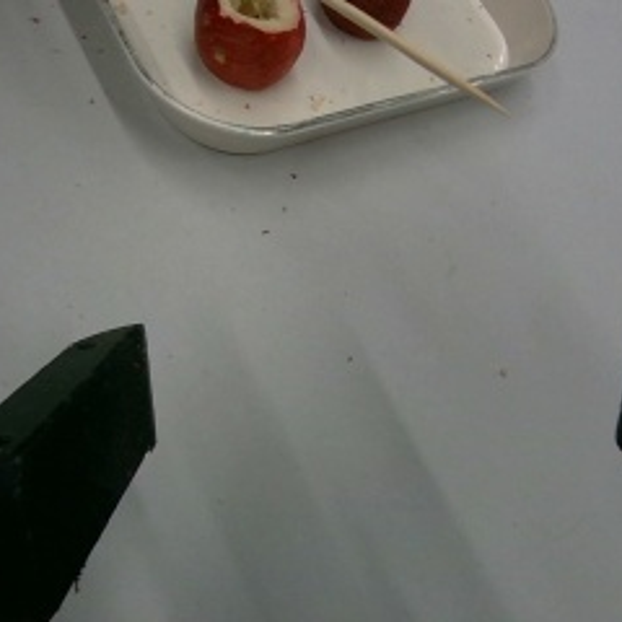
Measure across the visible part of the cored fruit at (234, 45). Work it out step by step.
Actual span ≈ 2.8 cm
Opposite edges: (198, 45), (301, 45)
Apparent span = 301 − 198 = 103 px
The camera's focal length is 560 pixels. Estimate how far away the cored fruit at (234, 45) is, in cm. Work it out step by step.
Distance = focal length × actual span ÷ apparent span = 560 × 2.8 ÷ 103 = 15.2 cm
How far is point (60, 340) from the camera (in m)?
0.125
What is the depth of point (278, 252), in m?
0.151
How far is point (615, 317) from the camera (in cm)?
18.0
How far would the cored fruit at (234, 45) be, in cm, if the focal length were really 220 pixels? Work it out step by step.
Distance = focal length × actual span ÷ apparent span = 220 × 2.8 ÷ 103 = 6.0 cm
